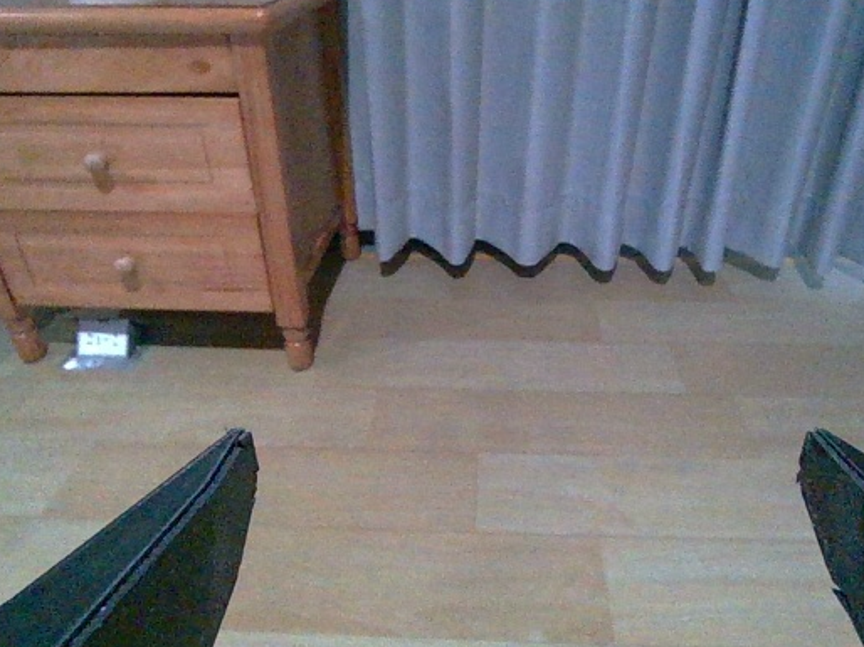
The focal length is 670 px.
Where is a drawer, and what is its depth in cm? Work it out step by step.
Location: (29, 153)
Endpoints: (92, 209), (94, 96)
Apparent span = sqrt((94 - 92)**2 + (209 - 96)**2) = 113 px
Physical span ~ 14.1 cm
Distance = focal length * physical span / apparent span = 670 * 14.1 / 113 = 83.6 cm
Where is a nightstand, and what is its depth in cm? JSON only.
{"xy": [142, 142], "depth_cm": 80.4}
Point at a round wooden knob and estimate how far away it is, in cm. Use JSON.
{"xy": [96, 162], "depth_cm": 81.3}
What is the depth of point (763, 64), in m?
0.937
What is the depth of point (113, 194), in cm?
83.6
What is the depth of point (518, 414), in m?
0.935
